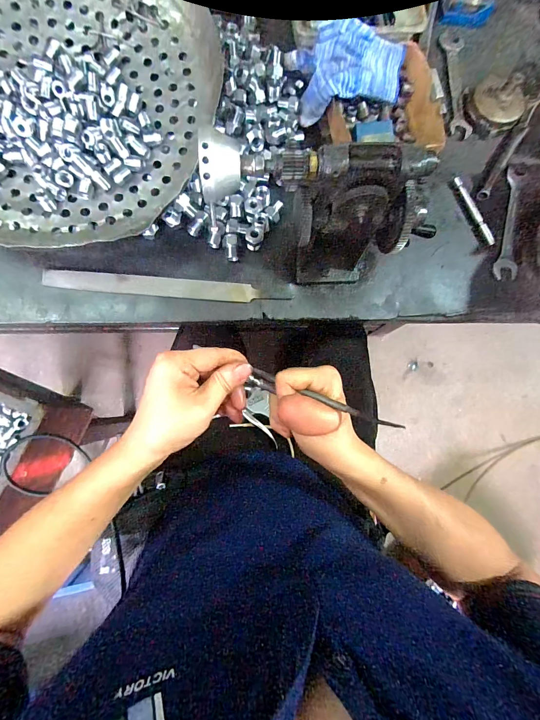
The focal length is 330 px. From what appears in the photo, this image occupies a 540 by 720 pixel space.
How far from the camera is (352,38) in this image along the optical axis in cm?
40.6

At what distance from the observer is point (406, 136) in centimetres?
45.8

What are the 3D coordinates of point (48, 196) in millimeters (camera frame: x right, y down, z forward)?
(-241, -178, 355)

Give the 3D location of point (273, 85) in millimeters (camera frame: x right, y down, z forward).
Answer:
(5, -373, 445)

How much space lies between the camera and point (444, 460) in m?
1.028

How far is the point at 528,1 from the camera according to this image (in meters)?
0.514

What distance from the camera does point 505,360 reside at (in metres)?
1.075

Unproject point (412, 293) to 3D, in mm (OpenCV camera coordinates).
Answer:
(195, -92, 450)

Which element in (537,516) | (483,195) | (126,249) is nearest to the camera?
(126,249)

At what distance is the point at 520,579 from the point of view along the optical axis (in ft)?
0.933

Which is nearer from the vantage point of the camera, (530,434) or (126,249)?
(126,249)

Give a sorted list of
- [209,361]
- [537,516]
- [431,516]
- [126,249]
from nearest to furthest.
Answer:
[209,361] < [431,516] < [126,249] < [537,516]

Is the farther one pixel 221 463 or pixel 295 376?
pixel 221 463

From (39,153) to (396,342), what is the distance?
96.8 centimetres

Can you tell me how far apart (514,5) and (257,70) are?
0.439 meters

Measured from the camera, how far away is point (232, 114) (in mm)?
415

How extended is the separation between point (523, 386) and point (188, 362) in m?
1.211

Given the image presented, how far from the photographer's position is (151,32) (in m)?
0.389

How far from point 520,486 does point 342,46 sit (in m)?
1.241

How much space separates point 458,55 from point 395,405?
826 millimetres

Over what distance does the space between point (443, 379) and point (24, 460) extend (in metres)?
1.086

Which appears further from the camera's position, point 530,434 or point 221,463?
point 530,434

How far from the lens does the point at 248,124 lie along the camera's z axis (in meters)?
0.429
